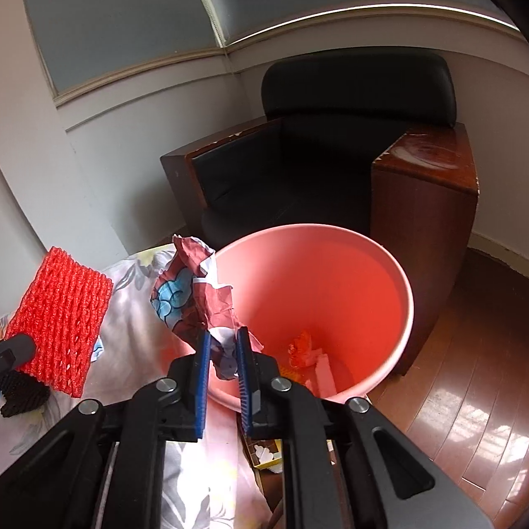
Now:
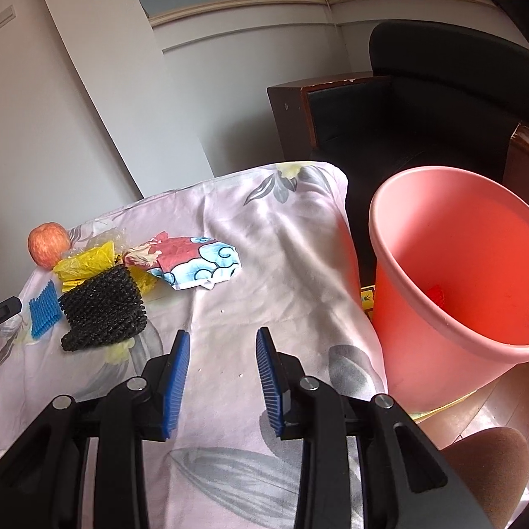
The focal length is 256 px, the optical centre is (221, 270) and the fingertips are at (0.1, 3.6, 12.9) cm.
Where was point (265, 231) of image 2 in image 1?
[120, 319]
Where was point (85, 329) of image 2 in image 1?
[14, 400]
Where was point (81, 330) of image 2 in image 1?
[12, 401]
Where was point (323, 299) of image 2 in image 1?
[144, 372]
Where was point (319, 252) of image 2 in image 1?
[151, 334]
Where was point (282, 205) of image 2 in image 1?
[138, 292]
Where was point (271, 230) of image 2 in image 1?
[123, 318]
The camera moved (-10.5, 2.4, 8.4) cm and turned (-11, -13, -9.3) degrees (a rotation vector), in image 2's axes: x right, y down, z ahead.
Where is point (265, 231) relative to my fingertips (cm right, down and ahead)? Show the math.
Match in image 1: (120, 319)
Lens distortion: too large to triangulate
Depth: about 25.2 cm
Right of the camera: about 4.4 cm
Down from the camera: about -4.0 cm
From the fingertips = (right, down, depth) - fingertips = (4.4, -4.0, 25.2) - (0.1, 3.6, 12.9) = (4.3, -7.6, 12.3) cm
Is that point where the fingertips would close? no
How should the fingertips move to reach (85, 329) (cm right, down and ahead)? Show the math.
Match in image 1: (14, 400)
Lens distortion: too large to triangulate
Depth: about 21.6 cm
Right of the camera: about -13.1 cm
Down from the camera: about 5.6 cm
From the fingertips = (right, down, depth) - fingertips = (-13.1, 5.6, 21.6) - (0.1, 3.6, 12.9) = (-13.2, 2.0, 8.7) cm
Is that point where the fingertips would close? no
